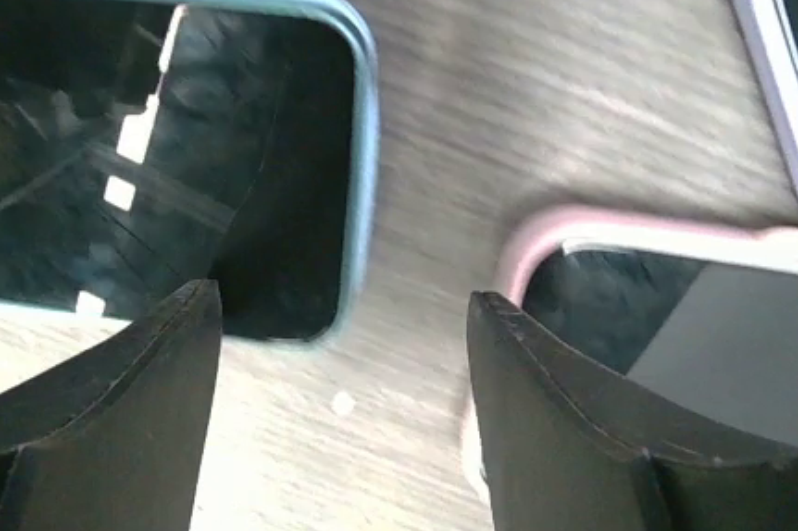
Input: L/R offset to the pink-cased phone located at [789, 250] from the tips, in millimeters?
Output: Right by 89 mm.
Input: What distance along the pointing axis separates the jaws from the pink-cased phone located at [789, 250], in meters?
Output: 0.006 m.
